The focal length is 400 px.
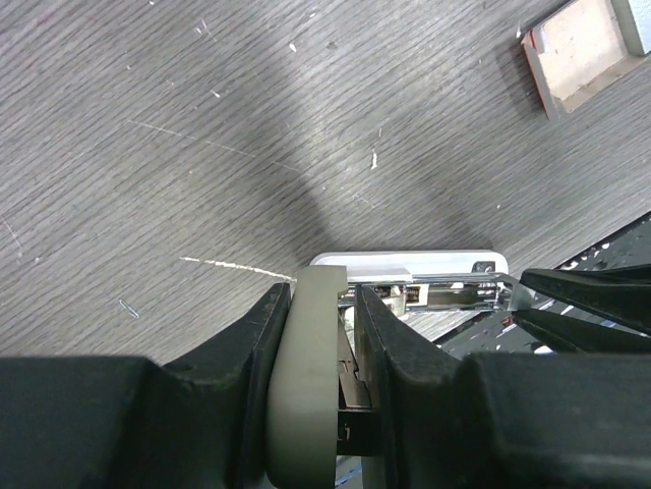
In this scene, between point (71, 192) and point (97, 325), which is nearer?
point (71, 192)

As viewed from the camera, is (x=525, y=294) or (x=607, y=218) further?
(x=607, y=218)

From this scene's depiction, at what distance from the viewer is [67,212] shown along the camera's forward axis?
0.537 feet

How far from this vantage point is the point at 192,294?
0.628 feet

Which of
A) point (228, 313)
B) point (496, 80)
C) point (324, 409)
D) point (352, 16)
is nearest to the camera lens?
point (324, 409)

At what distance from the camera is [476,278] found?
0.181m

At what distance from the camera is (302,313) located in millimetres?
115

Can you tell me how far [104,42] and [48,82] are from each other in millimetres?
25

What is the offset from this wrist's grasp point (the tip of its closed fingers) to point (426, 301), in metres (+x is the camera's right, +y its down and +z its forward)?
(0.049, 0.008, 0.035)

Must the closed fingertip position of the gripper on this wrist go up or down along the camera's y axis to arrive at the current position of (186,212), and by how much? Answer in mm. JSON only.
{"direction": "up", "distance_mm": 32}

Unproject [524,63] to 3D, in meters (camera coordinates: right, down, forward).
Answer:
(0.086, -0.079, 0.172)

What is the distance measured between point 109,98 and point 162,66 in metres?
0.023

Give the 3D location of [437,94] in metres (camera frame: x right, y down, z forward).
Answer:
(0.048, -0.065, 0.170)

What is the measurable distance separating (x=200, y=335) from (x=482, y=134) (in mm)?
167

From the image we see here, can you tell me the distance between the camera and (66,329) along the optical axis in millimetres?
187

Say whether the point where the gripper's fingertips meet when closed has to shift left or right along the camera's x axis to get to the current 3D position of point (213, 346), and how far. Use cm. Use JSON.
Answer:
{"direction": "left", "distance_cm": 2.2}

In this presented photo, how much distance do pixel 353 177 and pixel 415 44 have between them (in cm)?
5.9

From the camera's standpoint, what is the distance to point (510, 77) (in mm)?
173

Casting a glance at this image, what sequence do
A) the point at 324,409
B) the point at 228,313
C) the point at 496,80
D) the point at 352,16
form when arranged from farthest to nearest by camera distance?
the point at 228,313
the point at 496,80
the point at 352,16
the point at 324,409

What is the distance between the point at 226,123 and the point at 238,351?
10.7cm

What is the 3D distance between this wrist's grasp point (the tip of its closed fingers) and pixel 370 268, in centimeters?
4.9

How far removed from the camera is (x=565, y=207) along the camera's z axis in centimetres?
20.9

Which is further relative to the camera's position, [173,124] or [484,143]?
[484,143]

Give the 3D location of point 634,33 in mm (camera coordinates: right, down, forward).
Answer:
(131, -91, 169)

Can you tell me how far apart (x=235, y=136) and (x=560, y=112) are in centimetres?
14.4

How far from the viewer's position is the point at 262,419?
0.078m

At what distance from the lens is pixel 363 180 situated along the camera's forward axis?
182 mm
